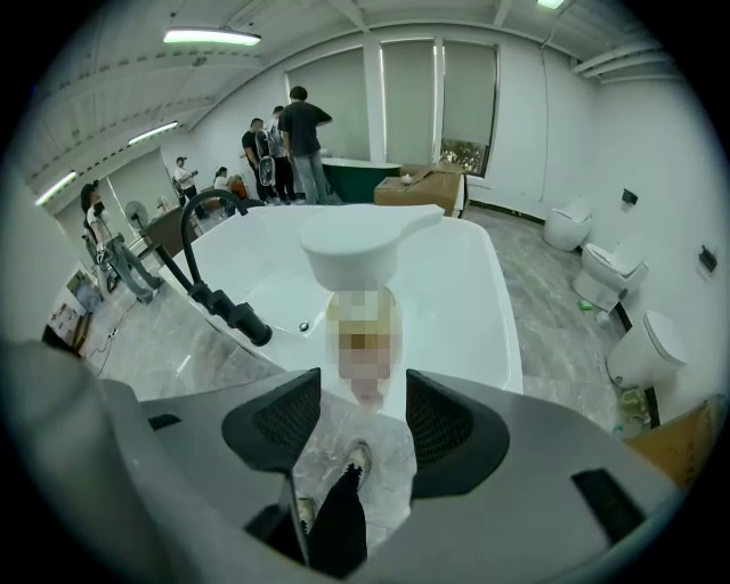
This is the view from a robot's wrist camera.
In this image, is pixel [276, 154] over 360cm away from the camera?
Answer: nope
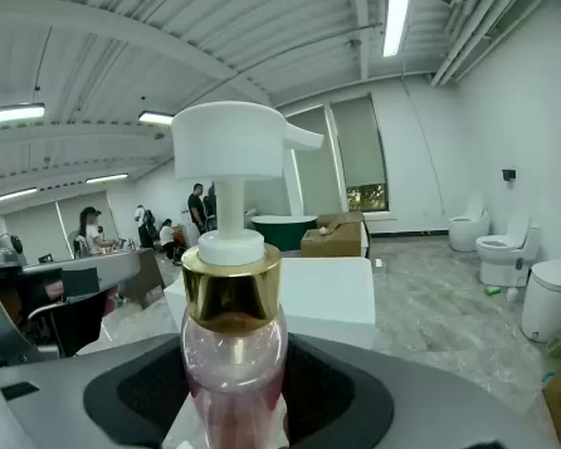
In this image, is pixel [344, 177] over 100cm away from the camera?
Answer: yep
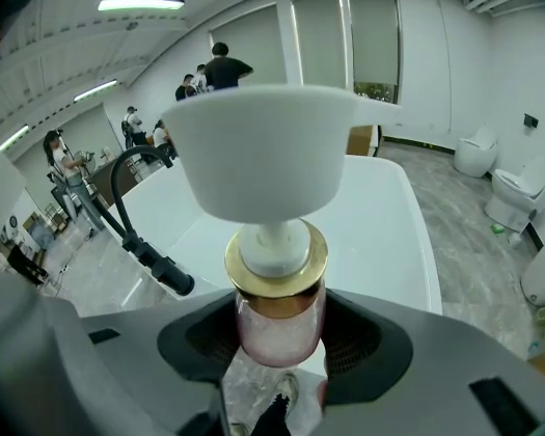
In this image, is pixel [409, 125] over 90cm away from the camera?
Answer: yep
